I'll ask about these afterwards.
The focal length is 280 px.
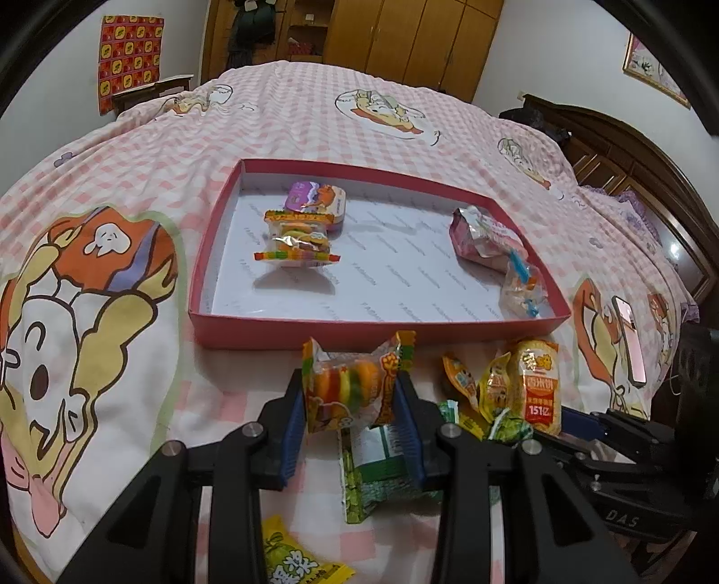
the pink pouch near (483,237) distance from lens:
21.1 cm
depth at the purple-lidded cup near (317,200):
20.7 cm
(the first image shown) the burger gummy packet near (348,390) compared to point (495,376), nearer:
the burger gummy packet near (348,390)
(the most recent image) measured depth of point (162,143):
28.1 cm
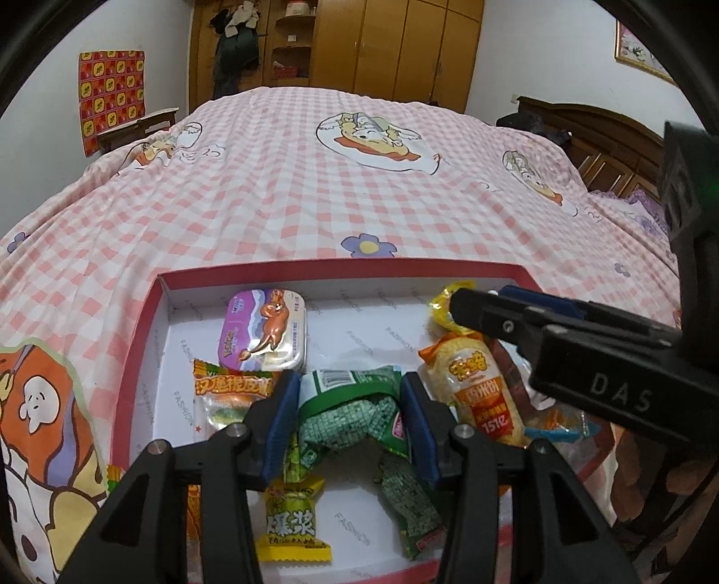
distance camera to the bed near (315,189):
32.5 cm
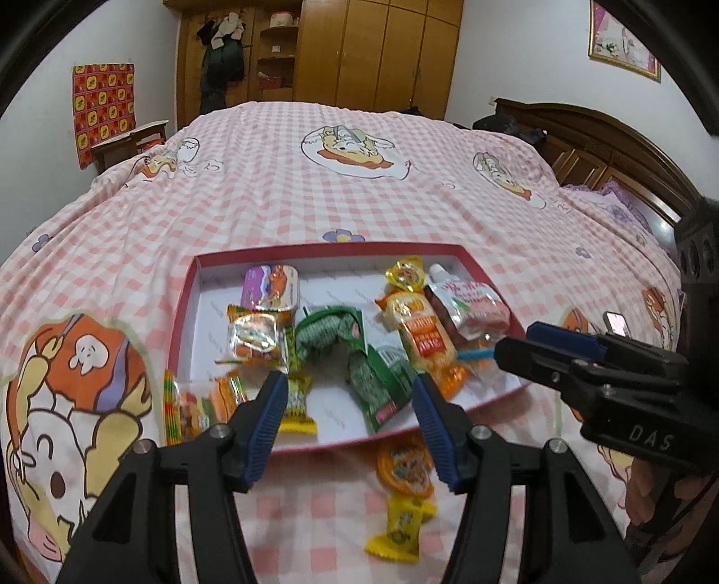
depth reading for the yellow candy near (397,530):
11.8 cm
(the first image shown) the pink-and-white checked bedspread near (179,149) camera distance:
27.6 cm
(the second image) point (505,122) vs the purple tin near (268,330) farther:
point (505,122)
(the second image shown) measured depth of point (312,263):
16.7 cm
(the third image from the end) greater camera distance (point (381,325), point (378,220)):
point (378,220)
